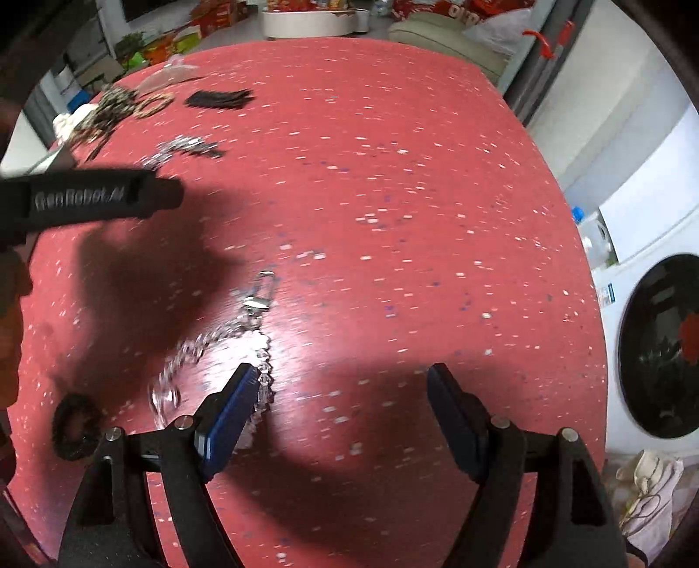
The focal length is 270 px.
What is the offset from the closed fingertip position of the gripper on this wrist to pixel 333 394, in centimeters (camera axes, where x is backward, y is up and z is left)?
(0.7, -0.9, 0.5)

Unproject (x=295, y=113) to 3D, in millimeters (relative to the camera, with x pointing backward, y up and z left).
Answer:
(-191, 160, 41)

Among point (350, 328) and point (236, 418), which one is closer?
point (236, 418)

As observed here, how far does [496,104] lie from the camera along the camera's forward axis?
0.791 feet

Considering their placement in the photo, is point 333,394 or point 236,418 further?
point 333,394

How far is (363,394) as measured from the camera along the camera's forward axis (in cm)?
12.3

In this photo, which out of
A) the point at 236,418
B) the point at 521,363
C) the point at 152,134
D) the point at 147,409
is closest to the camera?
the point at 236,418

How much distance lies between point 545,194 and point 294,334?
9.93 inches

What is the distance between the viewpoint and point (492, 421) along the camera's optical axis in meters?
0.069

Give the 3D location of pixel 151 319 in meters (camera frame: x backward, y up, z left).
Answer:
(-0.126, -0.012, 0.109)

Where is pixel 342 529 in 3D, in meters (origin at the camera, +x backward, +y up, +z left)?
(-0.098, -0.116, 0.000)

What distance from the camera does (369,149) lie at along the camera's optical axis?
0.587 feet

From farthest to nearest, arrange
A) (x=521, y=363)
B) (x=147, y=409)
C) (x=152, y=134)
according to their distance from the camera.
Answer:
(x=152, y=134), (x=521, y=363), (x=147, y=409)

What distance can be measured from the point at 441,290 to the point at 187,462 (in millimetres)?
142

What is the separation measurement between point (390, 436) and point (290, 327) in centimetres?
7.3

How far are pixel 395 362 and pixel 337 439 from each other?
0.156 feet

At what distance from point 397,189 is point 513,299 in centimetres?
10.5

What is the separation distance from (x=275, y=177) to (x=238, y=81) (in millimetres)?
192

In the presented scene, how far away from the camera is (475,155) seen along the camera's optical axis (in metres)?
0.190

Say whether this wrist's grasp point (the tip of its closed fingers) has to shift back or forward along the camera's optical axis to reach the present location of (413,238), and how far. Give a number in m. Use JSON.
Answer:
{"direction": "forward", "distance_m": 0.025}

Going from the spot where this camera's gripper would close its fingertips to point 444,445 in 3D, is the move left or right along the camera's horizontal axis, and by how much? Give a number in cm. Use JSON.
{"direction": "right", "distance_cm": 5.1}

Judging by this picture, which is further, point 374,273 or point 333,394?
point 374,273

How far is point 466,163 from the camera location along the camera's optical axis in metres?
0.185

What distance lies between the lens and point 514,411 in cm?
12.2

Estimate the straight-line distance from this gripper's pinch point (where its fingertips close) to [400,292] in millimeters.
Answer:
51

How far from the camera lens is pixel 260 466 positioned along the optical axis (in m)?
0.107

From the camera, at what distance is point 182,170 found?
0.163m
